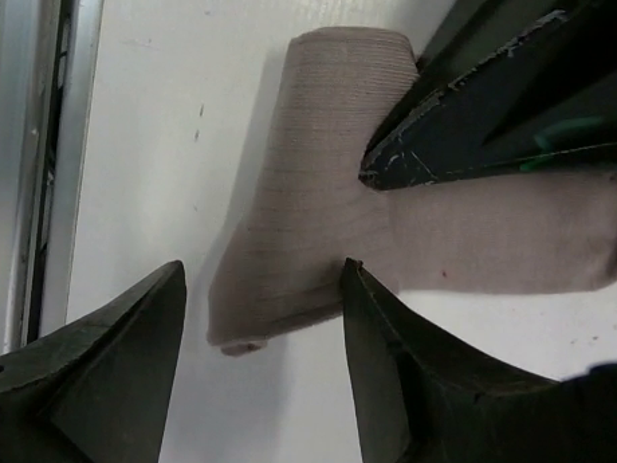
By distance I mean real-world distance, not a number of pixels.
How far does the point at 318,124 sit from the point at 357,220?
0.03m

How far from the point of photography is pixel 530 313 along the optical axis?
21.2cm

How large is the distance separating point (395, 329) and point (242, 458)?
0.453 feet

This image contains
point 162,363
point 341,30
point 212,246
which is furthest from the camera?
point 212,246

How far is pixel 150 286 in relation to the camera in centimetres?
12.2

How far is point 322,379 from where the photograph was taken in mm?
203

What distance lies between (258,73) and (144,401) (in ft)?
0.34

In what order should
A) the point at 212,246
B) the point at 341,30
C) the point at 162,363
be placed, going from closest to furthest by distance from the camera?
the point at 162,363 < the point at 341,30 < the point at 212,246

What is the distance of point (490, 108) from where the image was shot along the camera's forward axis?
136 millimetres

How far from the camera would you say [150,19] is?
0.495 ft

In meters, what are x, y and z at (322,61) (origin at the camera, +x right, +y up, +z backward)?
(0.004, 0.049, -0.149)

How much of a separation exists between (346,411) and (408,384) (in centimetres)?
14.4

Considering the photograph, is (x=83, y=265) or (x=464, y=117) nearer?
(x=464, y=117)

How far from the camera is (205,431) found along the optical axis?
0.20 metres

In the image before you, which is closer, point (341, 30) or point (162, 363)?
point (162, 363)

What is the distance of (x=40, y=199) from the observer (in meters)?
0.16

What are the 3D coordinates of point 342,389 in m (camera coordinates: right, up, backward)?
(0.013, -0.061, -0.207)

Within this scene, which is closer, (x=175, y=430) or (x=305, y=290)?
(x=305, y=290)

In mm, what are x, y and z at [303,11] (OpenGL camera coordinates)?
(-2, 68, -159)

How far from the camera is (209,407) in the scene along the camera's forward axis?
0.20 metres

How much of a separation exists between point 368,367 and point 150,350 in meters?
0.05

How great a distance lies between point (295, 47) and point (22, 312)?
4.88 inches

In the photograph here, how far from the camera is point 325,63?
0.488 ft
